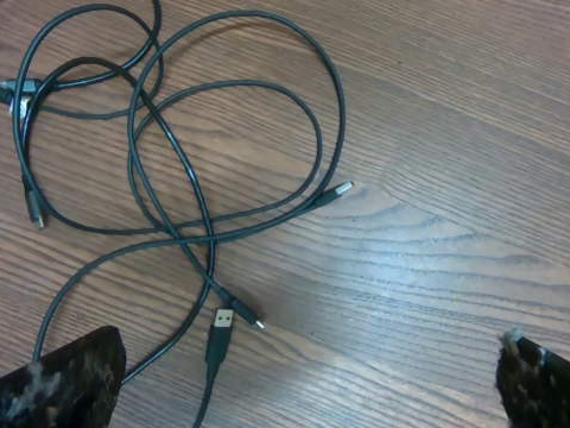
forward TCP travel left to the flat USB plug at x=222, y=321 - 137 mm
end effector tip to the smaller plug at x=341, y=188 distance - 210 mm
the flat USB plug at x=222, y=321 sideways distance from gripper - left by 65 mm
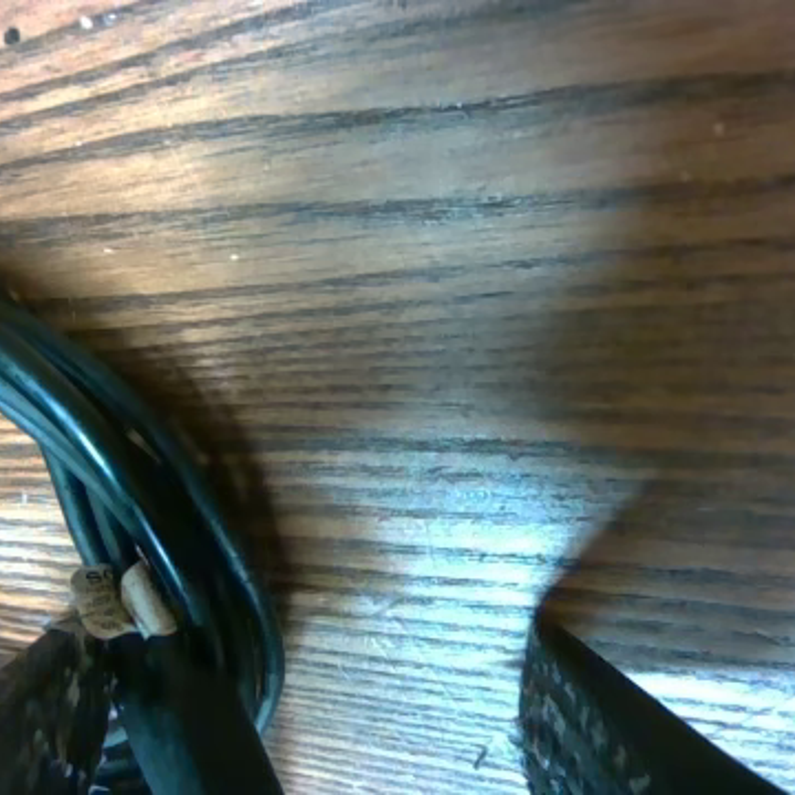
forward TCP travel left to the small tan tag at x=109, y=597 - 8 mm
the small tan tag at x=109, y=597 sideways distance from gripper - left by 31 mm
